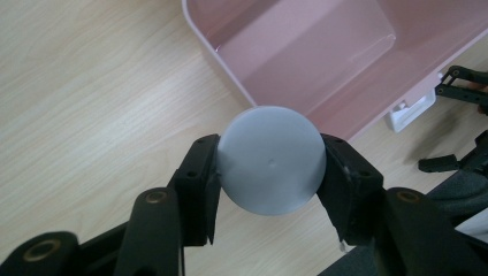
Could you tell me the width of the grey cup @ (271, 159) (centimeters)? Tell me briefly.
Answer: Width-wise, the grey cup @ (271, 159) comes in at 4.0 centimeters.
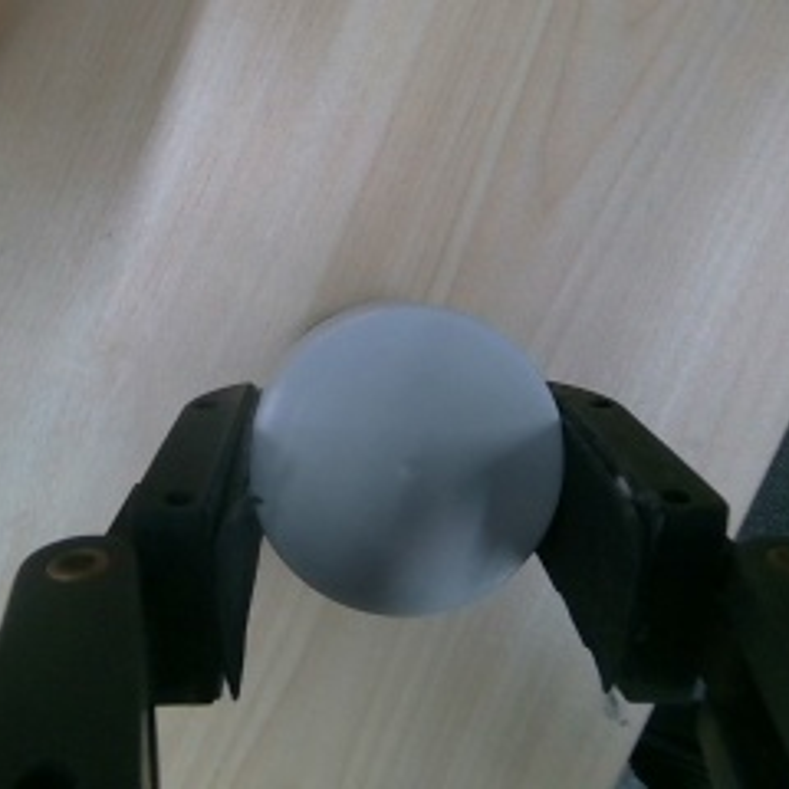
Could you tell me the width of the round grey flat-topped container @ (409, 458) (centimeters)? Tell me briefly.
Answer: Width-wise, the round grey flat-topped container @ (409, 458) comes in at 3.9 centimeters.
